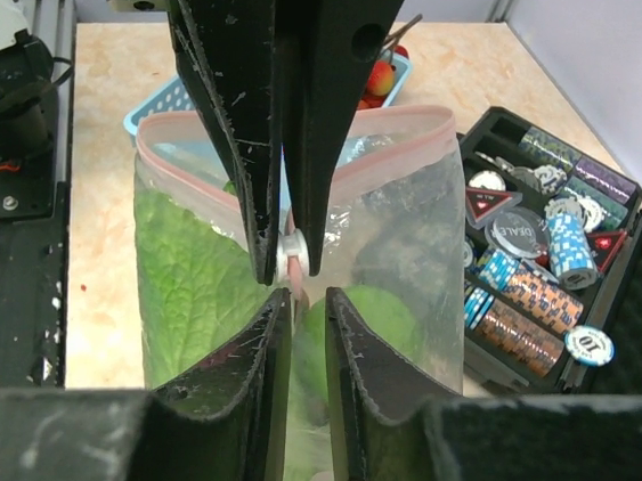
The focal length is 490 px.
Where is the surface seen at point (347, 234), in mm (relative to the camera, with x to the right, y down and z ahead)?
(10, -3, 192)

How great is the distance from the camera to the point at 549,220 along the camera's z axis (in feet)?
1.657

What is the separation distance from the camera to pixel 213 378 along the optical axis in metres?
0.083

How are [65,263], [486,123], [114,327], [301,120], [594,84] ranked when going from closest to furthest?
[301,120] → [114,327] → [65,263] → [486,123] → [594,84]

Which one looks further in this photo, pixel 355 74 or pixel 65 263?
pixel 65 263

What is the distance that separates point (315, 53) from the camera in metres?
0.105

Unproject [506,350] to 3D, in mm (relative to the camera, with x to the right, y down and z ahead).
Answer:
(160, 95, 425)

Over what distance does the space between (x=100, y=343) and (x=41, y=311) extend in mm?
62

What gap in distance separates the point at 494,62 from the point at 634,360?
53.9 cm

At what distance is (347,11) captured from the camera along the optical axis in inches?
3.88

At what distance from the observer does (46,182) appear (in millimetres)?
505

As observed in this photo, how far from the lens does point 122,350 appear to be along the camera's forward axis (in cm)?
42.9

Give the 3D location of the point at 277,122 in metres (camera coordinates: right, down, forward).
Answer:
(-0.010, -0.028, 0.118)

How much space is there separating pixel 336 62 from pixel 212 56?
0.027 m

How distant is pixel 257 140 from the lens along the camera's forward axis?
0.118 meters

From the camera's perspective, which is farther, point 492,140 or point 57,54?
point 57,54

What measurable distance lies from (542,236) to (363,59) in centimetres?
44.3

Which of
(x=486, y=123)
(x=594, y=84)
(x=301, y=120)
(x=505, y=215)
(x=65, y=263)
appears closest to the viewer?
(x=301, y=120)

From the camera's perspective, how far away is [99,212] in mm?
507

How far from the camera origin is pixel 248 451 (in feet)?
0.242

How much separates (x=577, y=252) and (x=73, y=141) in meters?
0.549
